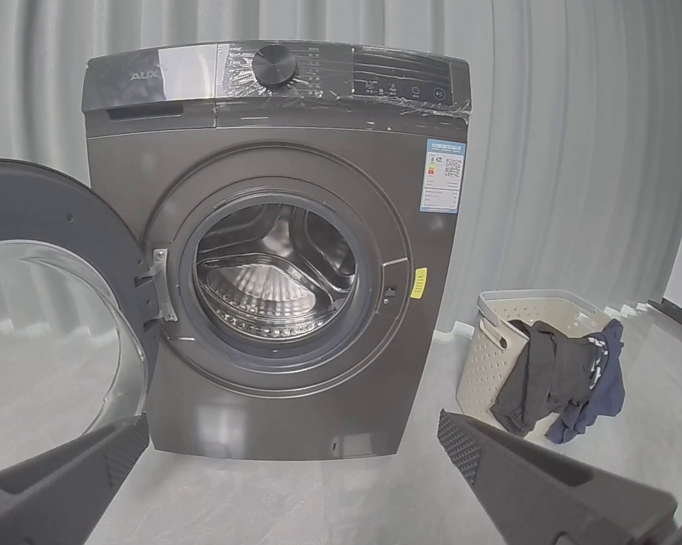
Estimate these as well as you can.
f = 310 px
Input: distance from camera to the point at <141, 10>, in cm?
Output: 63.8
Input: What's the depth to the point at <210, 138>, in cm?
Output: 38.0
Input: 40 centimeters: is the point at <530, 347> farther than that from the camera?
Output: yes
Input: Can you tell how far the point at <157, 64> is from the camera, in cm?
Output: 32.6
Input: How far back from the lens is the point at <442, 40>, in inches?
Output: 35.0
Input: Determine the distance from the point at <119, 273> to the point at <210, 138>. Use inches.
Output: 8.9
